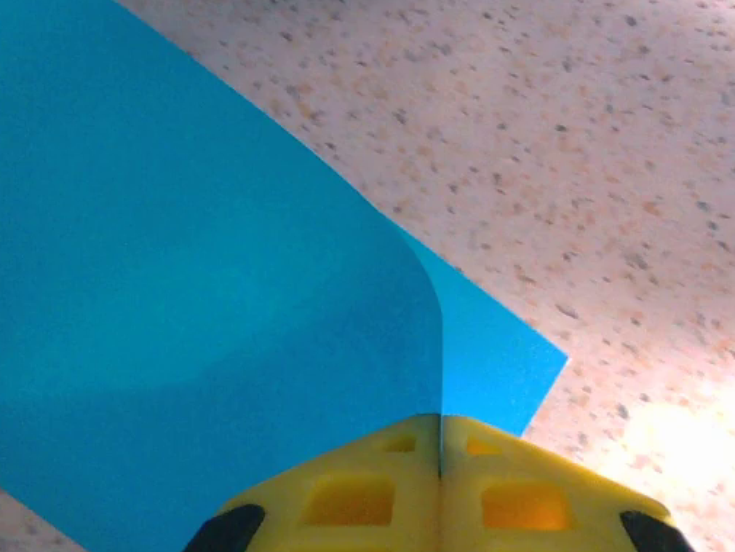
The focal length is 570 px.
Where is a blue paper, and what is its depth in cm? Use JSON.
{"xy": [197, 315], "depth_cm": 12.7}
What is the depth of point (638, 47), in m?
0.176
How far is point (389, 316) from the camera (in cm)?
13.7
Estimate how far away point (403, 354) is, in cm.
13.5
